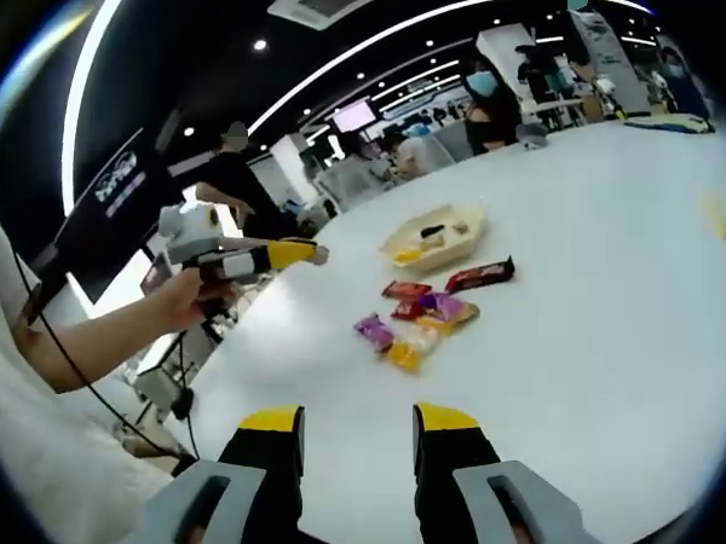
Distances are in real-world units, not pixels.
Between the spot at pixel 472,278 and the spot at pixel 421,445, the distance is 26 cm.
From the lens, the spot at pixel 395,478 is about 15 cm away.
The spot at pixel 570,191 is at a depth of 34 cm.
In camera coordinates, the spot at pixel 472,278 has a depth of 30 cm.
The distance from the spot at pixel 390,242 to the spot at pixel 395,478 is 41 cm.
Seen from the camera, the spot at pixel 390,242 lies at a depth of 50 cm.
The straight-line distance between the spot at pixel 334,115 and the spot at pixel 548,213 is 289 cm.
